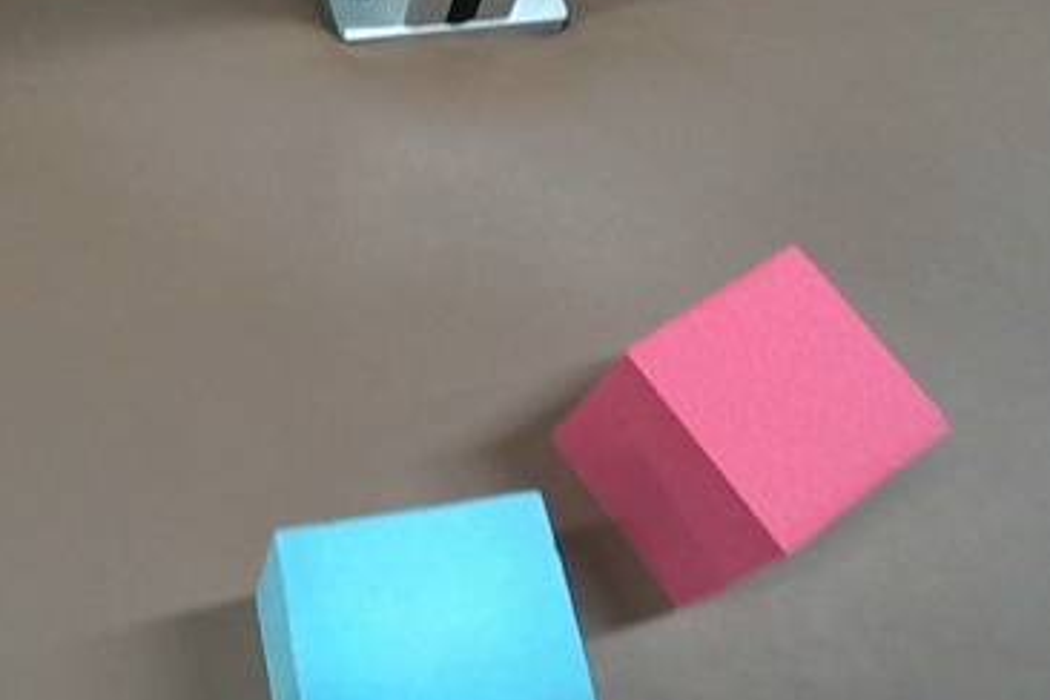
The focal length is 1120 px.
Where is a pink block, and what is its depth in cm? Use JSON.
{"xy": [764, 411], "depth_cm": 26.5}
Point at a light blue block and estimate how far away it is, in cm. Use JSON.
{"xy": [431, 684], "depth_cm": 22.6}
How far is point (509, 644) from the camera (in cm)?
23.1
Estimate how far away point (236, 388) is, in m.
0.31
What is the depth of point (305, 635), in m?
0.23
